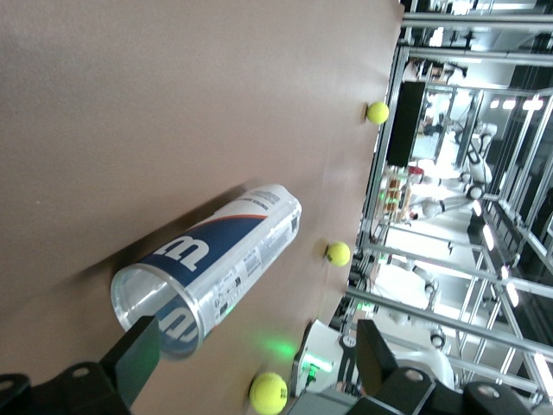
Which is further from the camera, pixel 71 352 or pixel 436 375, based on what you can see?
pixel 436 375

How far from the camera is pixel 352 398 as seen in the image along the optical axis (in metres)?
0.923

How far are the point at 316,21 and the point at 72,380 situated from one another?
0.521 metres

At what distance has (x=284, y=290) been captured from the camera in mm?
651

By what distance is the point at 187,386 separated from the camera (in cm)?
37.6

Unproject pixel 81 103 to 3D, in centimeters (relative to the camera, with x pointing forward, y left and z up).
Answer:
(18.7, 11.1, 6.1)

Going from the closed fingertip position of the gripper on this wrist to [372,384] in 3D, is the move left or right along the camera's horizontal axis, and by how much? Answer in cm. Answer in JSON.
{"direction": "right", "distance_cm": 4.5}

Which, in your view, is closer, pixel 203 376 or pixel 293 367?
pixel 203 376

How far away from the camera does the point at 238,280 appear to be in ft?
0.871

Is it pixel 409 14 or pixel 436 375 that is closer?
pixel 436 375

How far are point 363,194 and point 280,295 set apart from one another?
894mm

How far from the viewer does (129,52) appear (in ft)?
0.682

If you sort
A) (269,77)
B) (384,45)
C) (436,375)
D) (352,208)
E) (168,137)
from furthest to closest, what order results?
(352,208), (384,45), (436,375), (269,77), (168,137)

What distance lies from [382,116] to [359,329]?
3.281ft

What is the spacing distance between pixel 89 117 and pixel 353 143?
33.96 inches

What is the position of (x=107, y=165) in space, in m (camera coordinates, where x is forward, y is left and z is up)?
(0.212, 0.109, 0.029)

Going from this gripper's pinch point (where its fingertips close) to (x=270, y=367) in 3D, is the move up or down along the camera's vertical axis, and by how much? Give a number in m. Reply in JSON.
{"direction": "down", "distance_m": 0.255}

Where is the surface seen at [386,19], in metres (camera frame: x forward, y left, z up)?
(1.010, -0.327, 0.583)

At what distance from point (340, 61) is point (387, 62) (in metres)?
0.692

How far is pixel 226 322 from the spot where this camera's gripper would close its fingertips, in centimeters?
28.8

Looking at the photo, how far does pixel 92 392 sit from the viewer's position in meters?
0.093

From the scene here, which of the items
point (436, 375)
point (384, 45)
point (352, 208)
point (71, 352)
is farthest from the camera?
point (352, 208)

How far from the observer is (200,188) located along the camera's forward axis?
0.312 m

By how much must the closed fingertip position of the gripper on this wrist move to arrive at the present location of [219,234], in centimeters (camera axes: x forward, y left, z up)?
(10.9, 3.8, 4.3)

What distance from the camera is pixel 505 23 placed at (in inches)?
44.87

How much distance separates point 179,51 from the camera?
0.247m

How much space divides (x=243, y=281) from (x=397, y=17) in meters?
1.280
